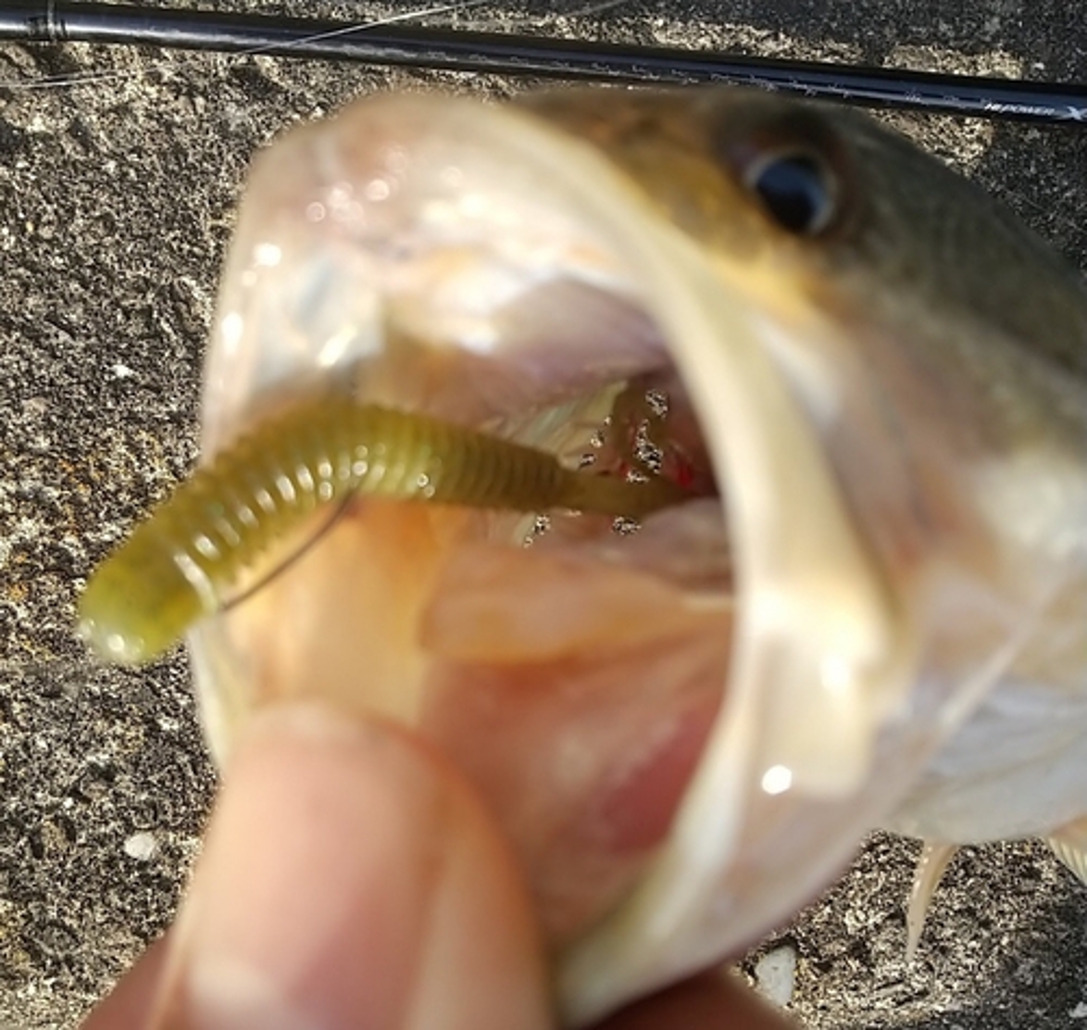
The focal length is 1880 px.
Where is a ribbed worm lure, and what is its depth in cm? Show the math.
Position in the image: (301, 485)
Edges: (92, 576), (675, 485)
Size in the image = sqrt((675 - 92)**2 + (576 - 485)**2) = 590 px
Real size ~ 6.5 cm
Depth = focal length * real size / size in the image = 1880 * 6.5 / 590 = 20.7 cm
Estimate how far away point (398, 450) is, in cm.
21.0
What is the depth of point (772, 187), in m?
0.210
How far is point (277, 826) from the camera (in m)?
0.200
